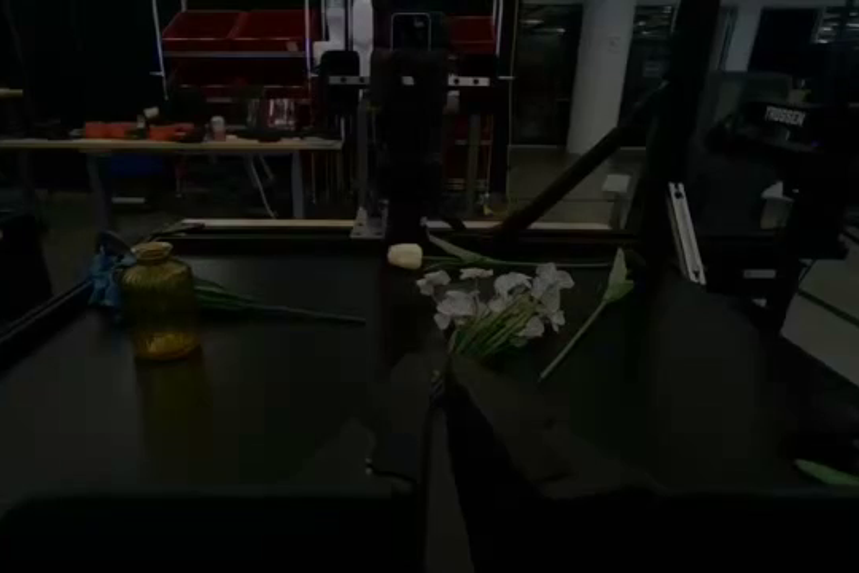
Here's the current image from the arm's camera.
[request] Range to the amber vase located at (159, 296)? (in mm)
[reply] Approx. 442 millimeters
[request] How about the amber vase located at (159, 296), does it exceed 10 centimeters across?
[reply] No
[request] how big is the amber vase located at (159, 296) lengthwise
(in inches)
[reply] Approx. 4.1 inches
